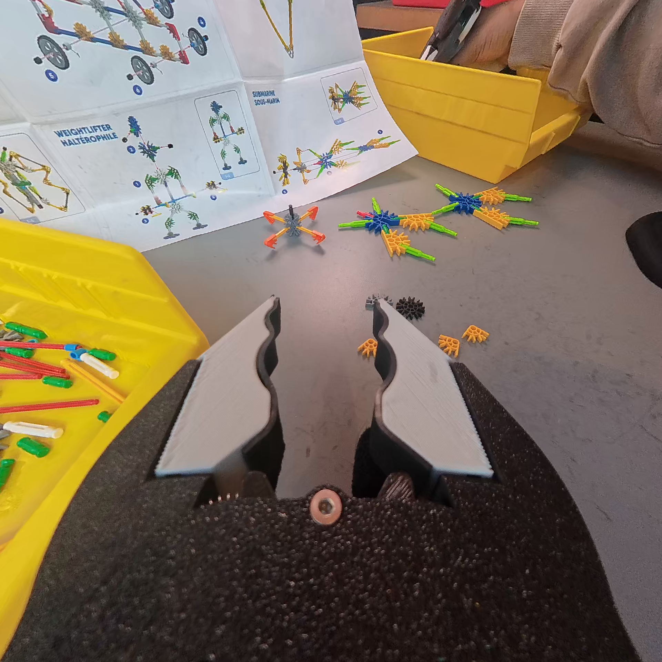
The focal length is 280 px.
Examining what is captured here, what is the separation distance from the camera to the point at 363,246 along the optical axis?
0.931ft

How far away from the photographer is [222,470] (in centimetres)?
6.2

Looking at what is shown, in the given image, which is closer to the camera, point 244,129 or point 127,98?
point 127,98

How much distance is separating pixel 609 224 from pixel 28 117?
0.554 metres

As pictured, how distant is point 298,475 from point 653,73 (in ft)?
1.704

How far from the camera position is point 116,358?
0.666 feet

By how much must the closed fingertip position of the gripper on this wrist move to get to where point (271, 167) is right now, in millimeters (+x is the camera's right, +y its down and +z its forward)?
(-72, -183, 183)

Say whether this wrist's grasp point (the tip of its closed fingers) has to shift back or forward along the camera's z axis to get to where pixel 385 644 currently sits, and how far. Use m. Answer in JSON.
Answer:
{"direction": "back", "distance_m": 0.115}

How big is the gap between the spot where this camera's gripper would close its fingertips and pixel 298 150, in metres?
0.290

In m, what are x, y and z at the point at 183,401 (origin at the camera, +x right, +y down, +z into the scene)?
(-0.042, 0.020, 0.078)

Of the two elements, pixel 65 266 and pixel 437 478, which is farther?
pixel 65 266

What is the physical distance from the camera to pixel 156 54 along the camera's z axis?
0.797 feet

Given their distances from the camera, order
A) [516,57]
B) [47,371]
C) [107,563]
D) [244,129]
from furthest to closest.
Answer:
1. [516,57]
2. [244,129]
3. [47,371]
4. [107,563]

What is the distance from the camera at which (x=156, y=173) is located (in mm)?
293

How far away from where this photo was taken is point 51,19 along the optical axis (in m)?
0.204

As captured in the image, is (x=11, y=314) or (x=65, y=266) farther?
(x=11, y=314)

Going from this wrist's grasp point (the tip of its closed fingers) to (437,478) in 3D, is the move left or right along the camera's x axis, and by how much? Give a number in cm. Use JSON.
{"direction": "right", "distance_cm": 2.4}

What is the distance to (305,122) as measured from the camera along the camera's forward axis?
344mm

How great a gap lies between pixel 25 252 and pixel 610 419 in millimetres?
346

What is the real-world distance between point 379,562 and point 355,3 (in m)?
1.427

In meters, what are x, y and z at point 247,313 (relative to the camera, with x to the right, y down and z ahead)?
(-0.070, -0.015, 0.232)

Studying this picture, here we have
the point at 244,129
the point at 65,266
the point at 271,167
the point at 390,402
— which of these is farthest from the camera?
the point at 271,167

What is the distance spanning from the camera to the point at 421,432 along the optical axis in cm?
7.1

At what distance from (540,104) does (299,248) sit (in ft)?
1.535

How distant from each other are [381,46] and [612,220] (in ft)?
1.352

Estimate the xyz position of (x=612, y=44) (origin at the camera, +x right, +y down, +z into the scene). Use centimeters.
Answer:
(30.3, -30.8, 29.9)

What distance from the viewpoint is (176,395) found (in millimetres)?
80
